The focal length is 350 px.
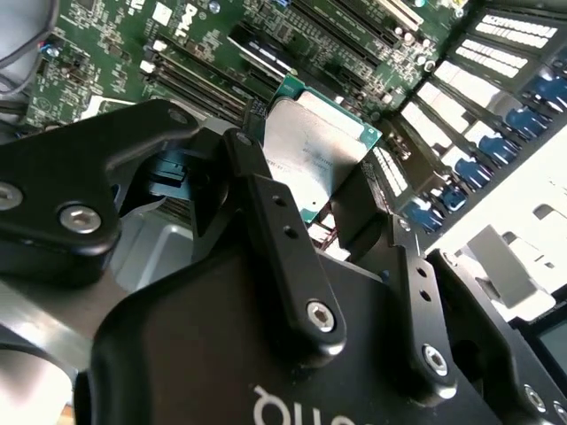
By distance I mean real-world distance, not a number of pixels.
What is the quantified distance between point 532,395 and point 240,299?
0.076 meters

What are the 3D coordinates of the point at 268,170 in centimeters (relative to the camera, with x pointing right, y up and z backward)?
(-0.4, 1.2, -10.7)

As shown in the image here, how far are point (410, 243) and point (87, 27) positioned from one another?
304mm

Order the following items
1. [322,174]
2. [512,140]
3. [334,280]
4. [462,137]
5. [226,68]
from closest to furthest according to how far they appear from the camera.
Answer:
[334,280] → [322,174] → [512,140] → [462,137] → [226,68]

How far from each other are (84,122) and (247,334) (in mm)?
63

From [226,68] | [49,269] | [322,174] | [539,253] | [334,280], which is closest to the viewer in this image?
[49,269]

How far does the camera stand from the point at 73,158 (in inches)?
2.91

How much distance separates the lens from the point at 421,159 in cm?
25.5

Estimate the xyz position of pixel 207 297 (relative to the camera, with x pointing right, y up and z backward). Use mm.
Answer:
(-14, -17, -67)

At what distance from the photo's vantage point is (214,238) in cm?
10.0

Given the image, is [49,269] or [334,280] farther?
[334,280]

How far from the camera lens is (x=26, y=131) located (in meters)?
0.316

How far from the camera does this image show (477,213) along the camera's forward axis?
202mm

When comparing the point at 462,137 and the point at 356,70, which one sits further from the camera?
the point at 356,70

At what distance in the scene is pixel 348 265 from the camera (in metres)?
0.097

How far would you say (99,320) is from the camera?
0.209ft

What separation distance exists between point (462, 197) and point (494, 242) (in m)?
0.147

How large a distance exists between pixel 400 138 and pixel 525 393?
0.232m

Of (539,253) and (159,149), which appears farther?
(539,253)

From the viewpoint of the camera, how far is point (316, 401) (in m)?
0.061

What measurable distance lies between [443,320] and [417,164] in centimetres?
18.9

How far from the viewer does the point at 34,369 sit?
40.4cm

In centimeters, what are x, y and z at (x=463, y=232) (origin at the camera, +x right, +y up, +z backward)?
(10.9, -1.3, -20.9)
